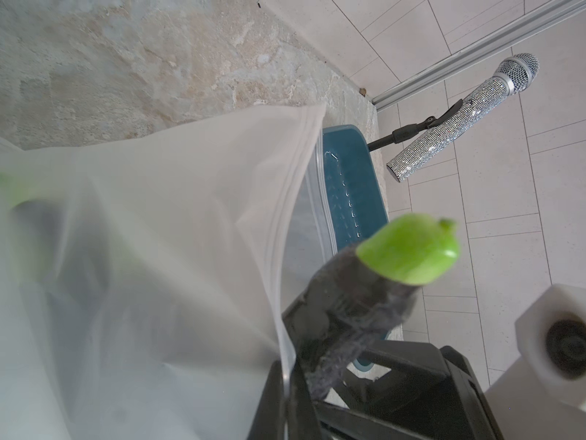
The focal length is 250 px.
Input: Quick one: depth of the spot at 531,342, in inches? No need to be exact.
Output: 4 in.
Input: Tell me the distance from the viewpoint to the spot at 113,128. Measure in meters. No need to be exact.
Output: 0.23 m.
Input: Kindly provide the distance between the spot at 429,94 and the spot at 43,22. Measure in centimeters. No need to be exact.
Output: 74 cm.
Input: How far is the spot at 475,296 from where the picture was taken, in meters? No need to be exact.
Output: 0.60 m.
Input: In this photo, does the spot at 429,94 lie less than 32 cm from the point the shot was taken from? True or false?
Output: False.
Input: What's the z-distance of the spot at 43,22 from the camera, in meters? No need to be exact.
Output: 0.21 m.
